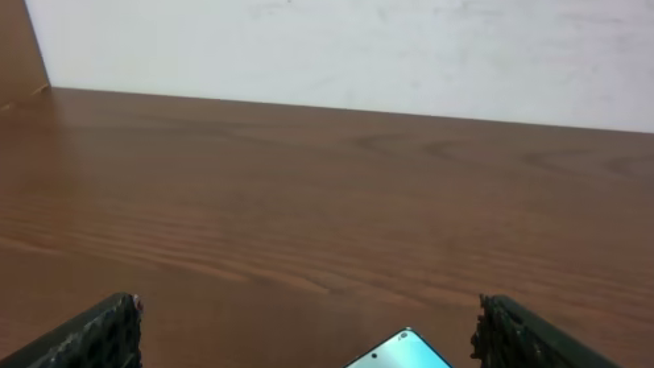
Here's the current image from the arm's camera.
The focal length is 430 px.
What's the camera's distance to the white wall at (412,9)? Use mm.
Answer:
528
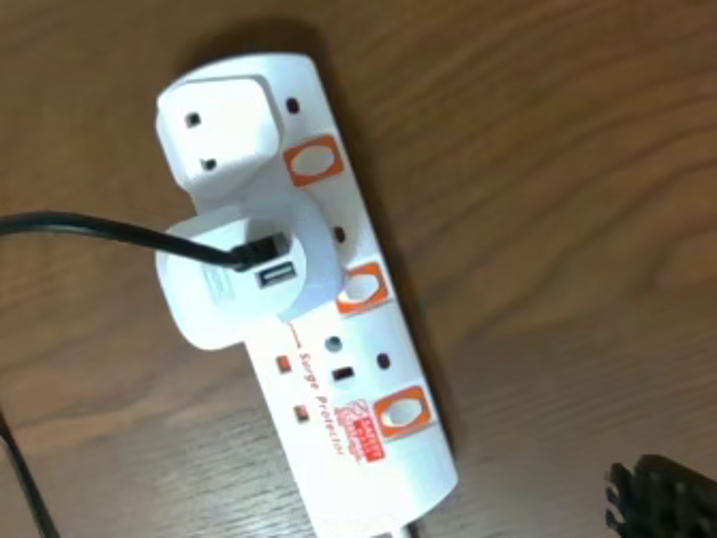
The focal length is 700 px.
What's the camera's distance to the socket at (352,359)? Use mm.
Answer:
285
